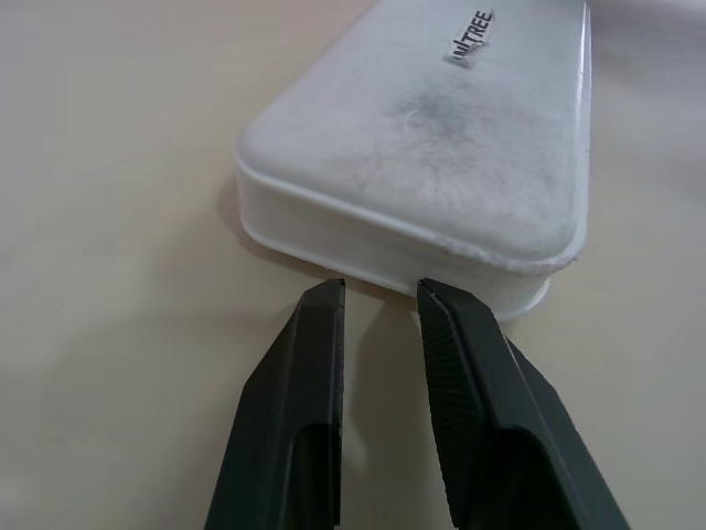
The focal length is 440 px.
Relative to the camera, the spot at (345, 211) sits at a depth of 9.5 centimetres.
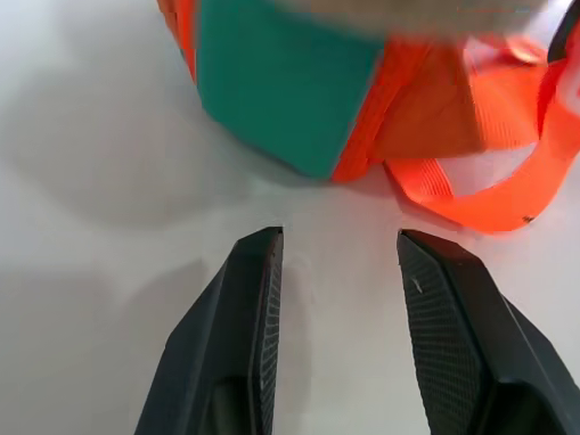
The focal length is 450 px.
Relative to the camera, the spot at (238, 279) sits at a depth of 7.3 centimetres.
